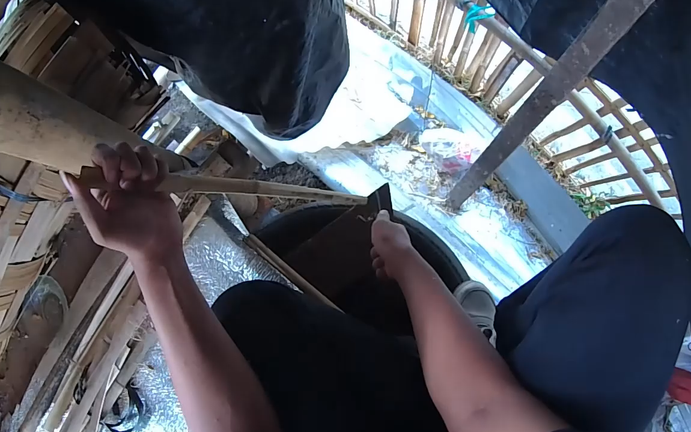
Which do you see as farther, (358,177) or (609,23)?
(358,177)

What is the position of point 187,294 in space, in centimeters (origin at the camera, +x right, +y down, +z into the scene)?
(-15.3, 7.5, 32.9)

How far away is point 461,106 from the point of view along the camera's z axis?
111.8 centimetres

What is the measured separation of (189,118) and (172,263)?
1.070m

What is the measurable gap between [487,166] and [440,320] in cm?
56.6

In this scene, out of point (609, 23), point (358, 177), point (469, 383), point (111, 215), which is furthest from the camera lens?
point (358, 177)

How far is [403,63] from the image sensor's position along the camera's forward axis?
1133mm

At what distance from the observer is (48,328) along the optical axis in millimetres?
549

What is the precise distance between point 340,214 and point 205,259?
26.0 cm

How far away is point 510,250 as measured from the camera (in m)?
1.086

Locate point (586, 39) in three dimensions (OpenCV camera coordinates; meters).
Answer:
(0.393, -0.294, 0.456)

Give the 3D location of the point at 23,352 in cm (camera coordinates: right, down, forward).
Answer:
(-66.9, 26.9, 50.4)

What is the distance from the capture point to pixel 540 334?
306 mm

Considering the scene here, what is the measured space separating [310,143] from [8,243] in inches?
30.49

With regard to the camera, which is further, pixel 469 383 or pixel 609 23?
pixel 609 23

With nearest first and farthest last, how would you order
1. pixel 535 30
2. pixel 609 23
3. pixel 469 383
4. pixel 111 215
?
pixel 111 215
pixel 469 383
pixel 609 23
pixel 535 30

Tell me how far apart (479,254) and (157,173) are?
36.30 inches

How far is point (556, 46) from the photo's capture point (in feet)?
1.880

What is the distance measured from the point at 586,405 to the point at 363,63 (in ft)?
3.919

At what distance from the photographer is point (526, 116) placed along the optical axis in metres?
0.671

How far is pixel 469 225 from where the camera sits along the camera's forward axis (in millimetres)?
1073

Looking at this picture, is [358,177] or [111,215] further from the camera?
[358,177]

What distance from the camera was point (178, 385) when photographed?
31.4 centimetres
